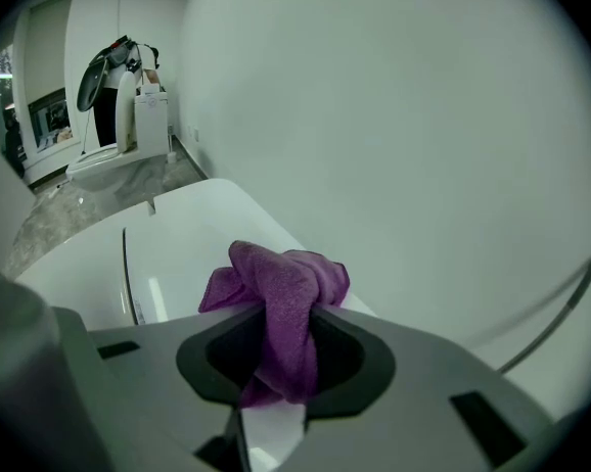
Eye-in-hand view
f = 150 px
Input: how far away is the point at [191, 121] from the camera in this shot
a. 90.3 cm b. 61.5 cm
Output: a. 90.3 cm
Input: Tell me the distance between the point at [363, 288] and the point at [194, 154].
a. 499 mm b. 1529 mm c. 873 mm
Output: b. 1529 mm
